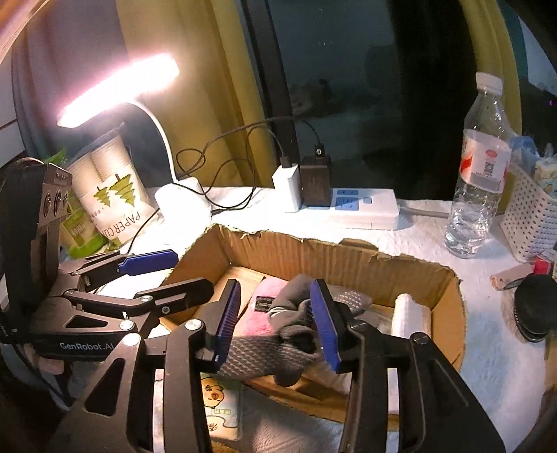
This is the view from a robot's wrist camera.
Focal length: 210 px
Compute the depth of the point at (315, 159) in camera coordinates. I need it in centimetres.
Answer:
Approximately 27.7 centimetres
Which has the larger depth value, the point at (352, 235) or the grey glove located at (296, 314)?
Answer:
The point at (352, 235)
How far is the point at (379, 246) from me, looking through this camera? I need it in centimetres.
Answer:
Approximately 25.7 centimetres
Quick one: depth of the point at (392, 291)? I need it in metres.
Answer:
Approximately 0.173 metres
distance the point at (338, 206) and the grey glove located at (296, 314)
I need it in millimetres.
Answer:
Approximately 192 millimetres
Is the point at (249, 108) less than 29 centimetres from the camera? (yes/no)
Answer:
No
